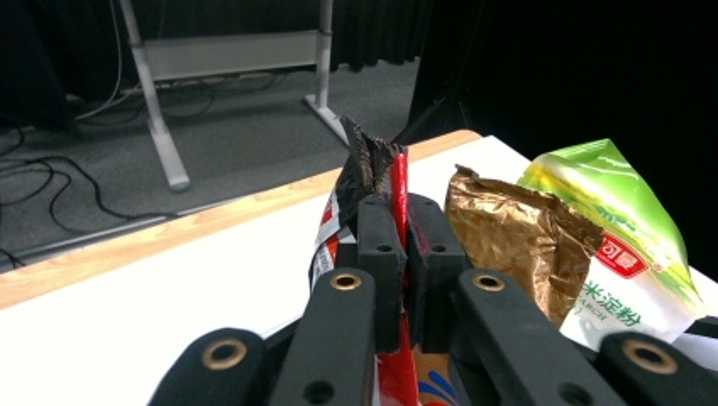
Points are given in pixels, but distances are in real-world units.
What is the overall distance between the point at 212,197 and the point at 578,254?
130.6 cm

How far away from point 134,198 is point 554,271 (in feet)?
4.581

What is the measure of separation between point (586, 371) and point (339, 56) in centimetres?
237.7

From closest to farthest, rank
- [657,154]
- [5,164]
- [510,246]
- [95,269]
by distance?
[510,246]
[95,269]
[657,154]
[5,164]

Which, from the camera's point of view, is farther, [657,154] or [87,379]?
[657,154]

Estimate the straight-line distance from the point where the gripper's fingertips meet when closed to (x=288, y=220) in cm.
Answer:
30.5

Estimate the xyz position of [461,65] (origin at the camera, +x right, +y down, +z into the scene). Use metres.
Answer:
(0.360, -0.489, 1.293)

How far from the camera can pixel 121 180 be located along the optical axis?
1.333 metres

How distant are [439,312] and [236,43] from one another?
1.644m

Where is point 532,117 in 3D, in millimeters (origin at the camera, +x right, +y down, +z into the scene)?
(515, -256, 1088)

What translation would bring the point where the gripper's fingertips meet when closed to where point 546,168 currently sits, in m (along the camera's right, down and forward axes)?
(0.118, -0.032, 0.137)

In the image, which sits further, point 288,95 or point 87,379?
point 288,95

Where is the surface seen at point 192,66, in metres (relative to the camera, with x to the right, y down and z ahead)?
(-0.667, -0.546, 1.459)

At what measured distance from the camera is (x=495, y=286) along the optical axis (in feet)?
0.232

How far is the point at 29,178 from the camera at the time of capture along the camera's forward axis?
1278 mm

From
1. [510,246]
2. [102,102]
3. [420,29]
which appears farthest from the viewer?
[420,29]

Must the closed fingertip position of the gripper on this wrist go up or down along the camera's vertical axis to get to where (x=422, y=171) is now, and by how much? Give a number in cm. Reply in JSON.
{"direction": "up", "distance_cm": 5.1}

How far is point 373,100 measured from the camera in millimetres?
2053

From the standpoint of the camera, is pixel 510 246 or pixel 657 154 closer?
pixel 510 246

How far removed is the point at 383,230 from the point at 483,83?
1336 millimetres

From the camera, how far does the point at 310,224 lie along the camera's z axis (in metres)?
0.406

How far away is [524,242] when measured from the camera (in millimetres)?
200

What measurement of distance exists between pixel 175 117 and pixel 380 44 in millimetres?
1336

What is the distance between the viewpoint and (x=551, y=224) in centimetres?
19.5

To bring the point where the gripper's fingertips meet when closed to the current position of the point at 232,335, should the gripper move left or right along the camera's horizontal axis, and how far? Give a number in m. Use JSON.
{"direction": "left", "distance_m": 0.030}

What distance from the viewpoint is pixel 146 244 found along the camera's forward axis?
375mm

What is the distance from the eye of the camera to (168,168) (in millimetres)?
1350
